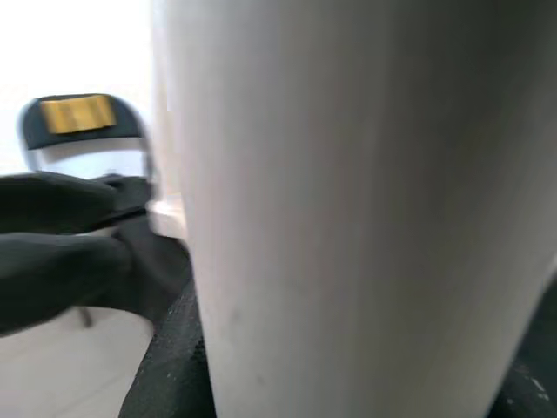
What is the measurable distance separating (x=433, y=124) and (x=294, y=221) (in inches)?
0.87

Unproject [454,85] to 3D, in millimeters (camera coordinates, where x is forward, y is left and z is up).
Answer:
(42, -21, 15)

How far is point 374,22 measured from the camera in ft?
0.131

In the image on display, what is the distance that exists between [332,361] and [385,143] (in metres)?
0.036

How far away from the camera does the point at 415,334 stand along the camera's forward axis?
0.055m

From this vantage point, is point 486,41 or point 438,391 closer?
point 486,41

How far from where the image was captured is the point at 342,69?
4.2 cm

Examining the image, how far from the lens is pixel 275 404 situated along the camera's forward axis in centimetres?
6.4

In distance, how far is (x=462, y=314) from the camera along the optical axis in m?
0.055

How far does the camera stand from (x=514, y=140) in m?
0.045

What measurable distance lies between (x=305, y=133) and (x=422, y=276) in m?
0.027

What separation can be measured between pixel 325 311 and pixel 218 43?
41mm

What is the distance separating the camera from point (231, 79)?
0.153 feet

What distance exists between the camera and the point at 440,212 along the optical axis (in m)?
0.047

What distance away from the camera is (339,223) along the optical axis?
0.161ft

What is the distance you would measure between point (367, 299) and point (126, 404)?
0.144 ft

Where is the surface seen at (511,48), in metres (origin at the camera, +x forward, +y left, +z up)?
(0.041, -0.027, 0.019)

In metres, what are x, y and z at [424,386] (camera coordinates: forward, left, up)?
(0.059, -0.025, -0.030)

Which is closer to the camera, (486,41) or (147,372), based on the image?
(486,41)
